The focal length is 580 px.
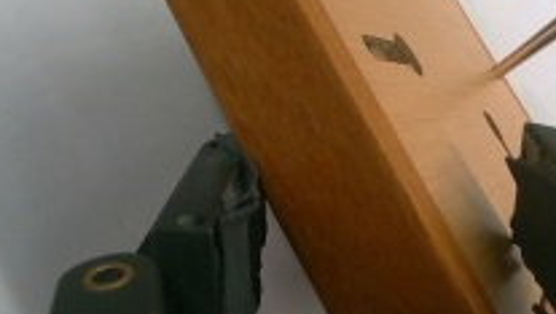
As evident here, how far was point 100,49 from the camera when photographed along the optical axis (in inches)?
6.96

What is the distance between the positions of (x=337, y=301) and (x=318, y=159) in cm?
2.1

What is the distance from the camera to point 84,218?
15.5 cm

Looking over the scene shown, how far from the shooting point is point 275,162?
0.286 feet

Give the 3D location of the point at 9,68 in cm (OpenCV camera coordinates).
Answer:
(-7.1, -2.4, 16.3)

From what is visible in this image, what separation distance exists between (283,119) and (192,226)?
21mm

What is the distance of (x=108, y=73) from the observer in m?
0.175

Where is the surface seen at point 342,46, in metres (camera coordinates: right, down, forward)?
(0.010, -0.016, 0.085)

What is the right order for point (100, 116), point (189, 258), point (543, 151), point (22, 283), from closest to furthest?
point (189, 258) → point (543, 151) → point (22, 283) → point (100, 116)

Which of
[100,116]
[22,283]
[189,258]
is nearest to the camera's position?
[189,258]

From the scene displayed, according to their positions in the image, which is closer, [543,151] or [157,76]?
[543,151]

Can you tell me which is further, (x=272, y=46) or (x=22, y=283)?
(x=22, y=283)

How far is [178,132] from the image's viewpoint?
0.177 meters

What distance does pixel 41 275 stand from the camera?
146 millimetres

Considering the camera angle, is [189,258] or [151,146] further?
[151,146]

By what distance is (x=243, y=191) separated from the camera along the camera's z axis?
86 mm

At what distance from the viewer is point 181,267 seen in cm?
7.4

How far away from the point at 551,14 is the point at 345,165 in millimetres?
276

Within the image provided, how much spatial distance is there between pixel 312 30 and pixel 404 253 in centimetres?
3.4

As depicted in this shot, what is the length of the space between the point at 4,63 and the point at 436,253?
0.132 m

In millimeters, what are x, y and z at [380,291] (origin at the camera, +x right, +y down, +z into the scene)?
(15, 19, 82)

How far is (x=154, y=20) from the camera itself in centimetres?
18.9
